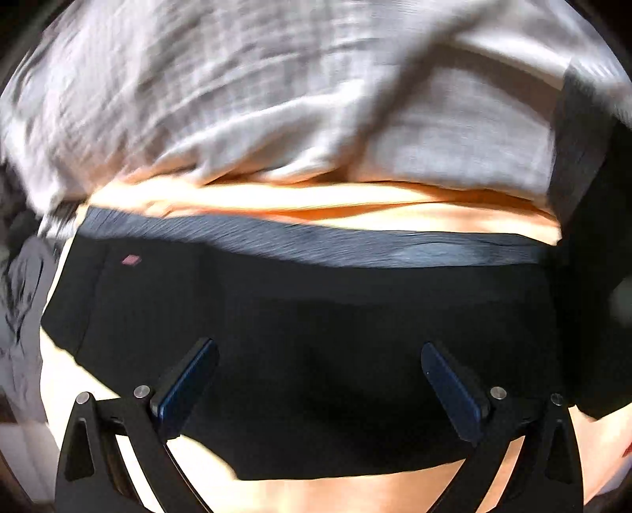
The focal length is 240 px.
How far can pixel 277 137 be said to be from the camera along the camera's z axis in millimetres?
177

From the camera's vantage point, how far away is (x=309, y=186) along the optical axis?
8.67 inches

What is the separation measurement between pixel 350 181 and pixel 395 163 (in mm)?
47

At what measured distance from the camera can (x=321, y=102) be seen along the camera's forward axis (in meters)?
0.150

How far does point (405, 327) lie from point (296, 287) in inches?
3.65

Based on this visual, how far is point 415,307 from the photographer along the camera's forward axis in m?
0.180

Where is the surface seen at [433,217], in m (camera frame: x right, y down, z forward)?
(0.108, -0.048, 0.202)

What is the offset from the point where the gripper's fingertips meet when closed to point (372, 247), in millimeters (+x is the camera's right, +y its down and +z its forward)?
(48, -53, 72)

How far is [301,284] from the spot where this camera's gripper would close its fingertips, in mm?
72

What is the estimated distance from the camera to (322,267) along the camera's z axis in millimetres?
205

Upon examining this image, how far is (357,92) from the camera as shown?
13.7cm

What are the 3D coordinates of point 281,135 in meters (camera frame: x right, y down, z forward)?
(-0.028, -0.108, 0.176)

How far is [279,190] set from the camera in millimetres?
223

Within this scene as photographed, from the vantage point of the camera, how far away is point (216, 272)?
0.206 metres

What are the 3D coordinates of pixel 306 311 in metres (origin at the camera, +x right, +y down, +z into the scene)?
(-0.007, 0.033, 0.186)

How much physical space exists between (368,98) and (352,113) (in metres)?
0.017

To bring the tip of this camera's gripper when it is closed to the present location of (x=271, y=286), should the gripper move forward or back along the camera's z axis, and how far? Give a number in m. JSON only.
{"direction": "forward", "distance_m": 0.069}

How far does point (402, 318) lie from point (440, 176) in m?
0.122

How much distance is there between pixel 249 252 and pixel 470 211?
0.699ft

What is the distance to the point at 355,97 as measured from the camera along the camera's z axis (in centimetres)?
13.9

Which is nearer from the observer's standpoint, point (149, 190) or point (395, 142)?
point (395, 142)

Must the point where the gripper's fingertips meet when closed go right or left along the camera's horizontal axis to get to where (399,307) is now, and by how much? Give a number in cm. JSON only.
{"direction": "right", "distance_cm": 6.6}

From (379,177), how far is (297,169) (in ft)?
0.235
